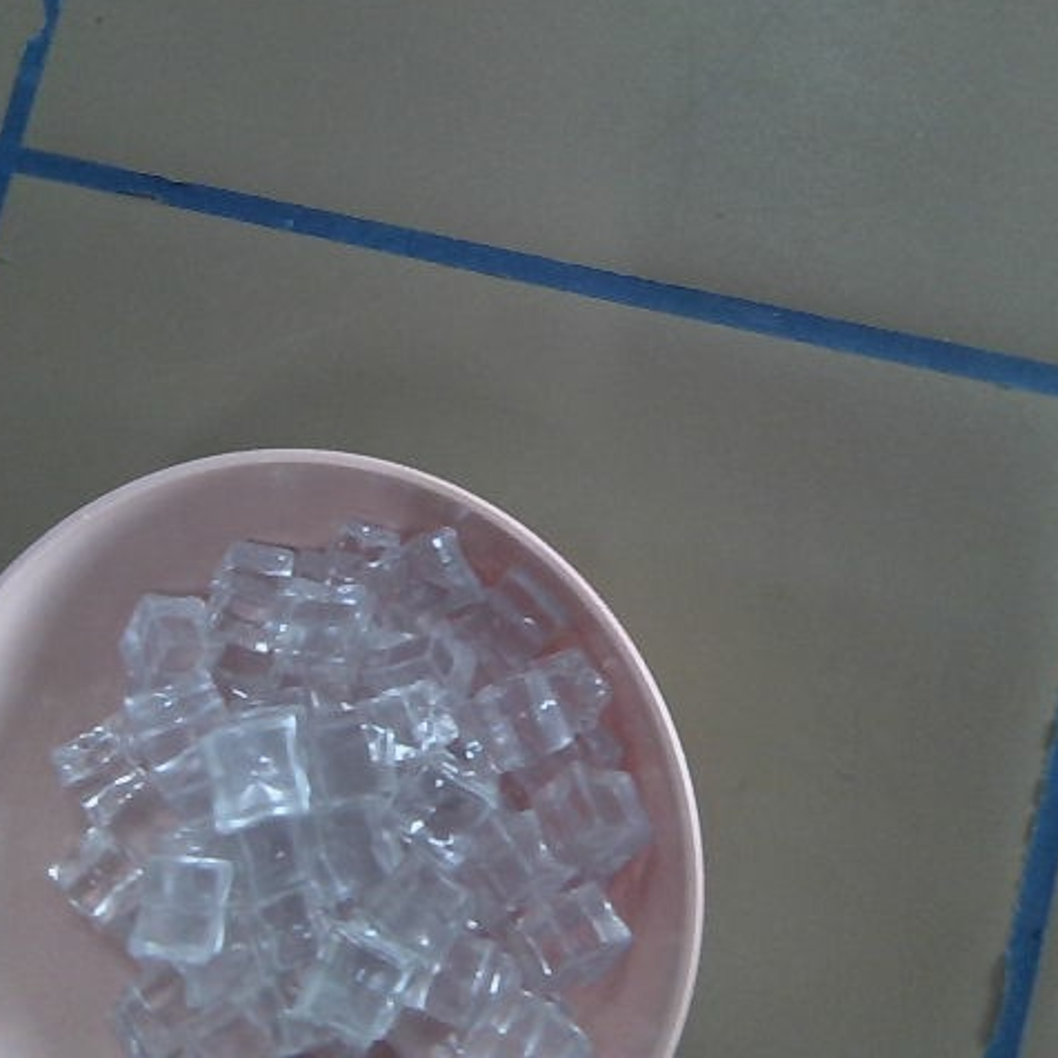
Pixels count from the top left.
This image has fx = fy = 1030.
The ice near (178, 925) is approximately 0.9 in in width.
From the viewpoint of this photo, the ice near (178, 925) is 10.9 in away.
